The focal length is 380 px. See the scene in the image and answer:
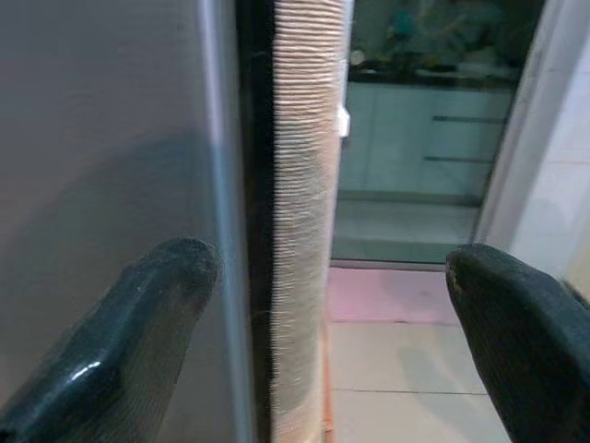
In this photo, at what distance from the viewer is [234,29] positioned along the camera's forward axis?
10.9 cm

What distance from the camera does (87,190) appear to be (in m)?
0.13

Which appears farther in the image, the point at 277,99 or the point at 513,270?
the point at 277,99

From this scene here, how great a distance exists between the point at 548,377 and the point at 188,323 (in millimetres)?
71

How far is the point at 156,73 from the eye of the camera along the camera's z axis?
4.34 inches

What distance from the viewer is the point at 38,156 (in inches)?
4.80

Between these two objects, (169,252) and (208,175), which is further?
(208,175)

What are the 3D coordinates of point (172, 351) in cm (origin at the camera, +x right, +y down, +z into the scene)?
(-2.6, 2.6, 7.6)

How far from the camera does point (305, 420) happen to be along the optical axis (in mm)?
217

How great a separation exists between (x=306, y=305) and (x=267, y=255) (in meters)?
0.04

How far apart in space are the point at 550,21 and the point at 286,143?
1.41m

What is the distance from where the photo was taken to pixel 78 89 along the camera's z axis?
4.40 inches

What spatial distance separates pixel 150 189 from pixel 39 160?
0.04 metres

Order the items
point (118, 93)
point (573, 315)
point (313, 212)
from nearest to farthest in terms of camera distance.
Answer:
point (573, 315), point (118, 93), point (313, 212)

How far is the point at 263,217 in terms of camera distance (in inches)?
5.48

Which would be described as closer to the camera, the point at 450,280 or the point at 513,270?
the point at 513,270

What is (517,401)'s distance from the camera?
2.71 inches

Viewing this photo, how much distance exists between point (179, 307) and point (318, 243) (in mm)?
87

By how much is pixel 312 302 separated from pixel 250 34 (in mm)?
112

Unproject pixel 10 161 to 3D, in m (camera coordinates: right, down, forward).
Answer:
(-0.095, -0.020, 0.123)

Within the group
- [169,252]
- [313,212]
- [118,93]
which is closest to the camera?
[169,252]

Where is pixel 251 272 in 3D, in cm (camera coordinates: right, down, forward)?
(-1.9, 2.0, 15.0)

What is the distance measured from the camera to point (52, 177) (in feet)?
0.41
